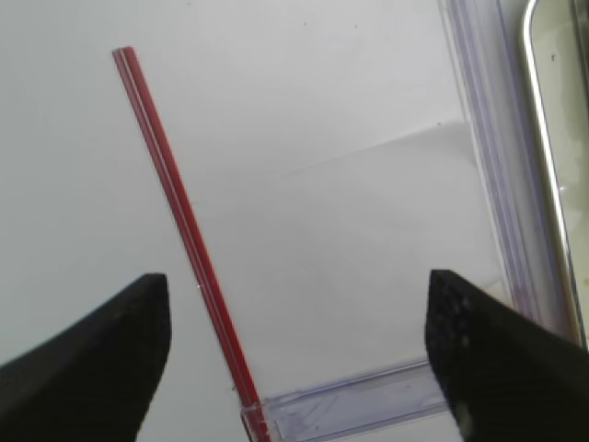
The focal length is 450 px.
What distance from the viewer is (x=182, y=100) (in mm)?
234

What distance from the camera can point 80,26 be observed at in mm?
226

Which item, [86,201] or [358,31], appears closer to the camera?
[358,31]

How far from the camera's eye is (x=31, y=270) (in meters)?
0.255

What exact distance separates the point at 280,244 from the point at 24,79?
15.7 cm

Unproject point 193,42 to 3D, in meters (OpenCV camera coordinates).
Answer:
(-0.051, -0.079, 0.227)

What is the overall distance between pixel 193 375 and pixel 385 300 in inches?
4.76

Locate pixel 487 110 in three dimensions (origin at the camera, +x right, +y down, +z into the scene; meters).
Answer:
(0.098, -0.045, 0.232)

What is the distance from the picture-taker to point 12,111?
236 millimetres

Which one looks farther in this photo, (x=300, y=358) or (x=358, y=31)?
(x=300, y=358)

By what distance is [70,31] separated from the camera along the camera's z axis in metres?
0.227

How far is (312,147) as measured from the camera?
0.238 meters

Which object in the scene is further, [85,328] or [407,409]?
[407,409]

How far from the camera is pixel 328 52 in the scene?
0.746ft

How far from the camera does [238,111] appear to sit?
0.234 m

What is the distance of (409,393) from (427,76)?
181 millimetres

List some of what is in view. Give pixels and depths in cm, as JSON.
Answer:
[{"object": "red strip", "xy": [190, 227], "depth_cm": 24.8}]

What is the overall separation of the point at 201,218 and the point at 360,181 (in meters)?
0.089
